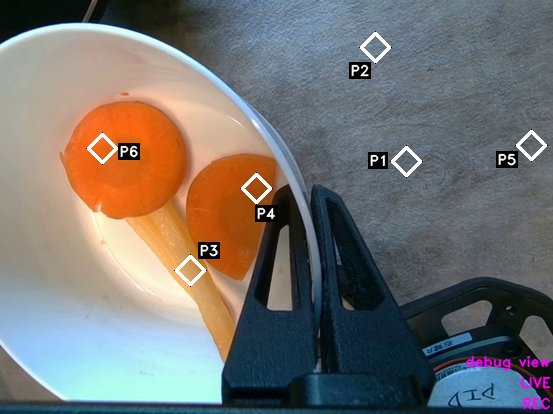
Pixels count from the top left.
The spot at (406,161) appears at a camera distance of 74 centimetres.
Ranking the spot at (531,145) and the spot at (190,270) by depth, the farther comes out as the spot at (531,145).
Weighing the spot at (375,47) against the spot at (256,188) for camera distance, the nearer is the spot at (256,188).
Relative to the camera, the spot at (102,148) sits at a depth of 13 centimetres.
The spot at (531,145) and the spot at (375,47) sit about 35 centimetres from each other.
